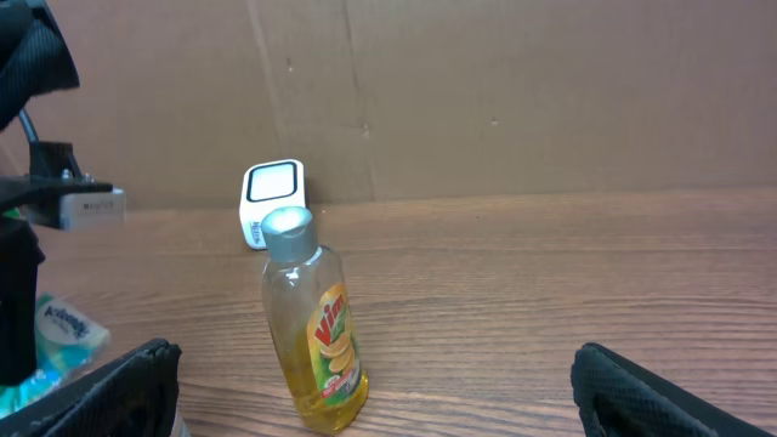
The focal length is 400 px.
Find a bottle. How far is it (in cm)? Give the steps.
Pixel: (304, 285)
Edge pixels: (270, 329), (349, 310)
Span in pixels = √((349 − 270)² + (329 − 310)²) = 81 px
Real span ≈ 5.2 cm
Distance = focal length × real span ÷ span in pixels = 400 × 5.2 ÷ 81 = 25.7 cm
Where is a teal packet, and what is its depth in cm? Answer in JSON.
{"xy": [71, 339], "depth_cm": 21.7}
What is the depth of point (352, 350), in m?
0.28
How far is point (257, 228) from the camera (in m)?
0.53
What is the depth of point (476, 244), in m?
0.49
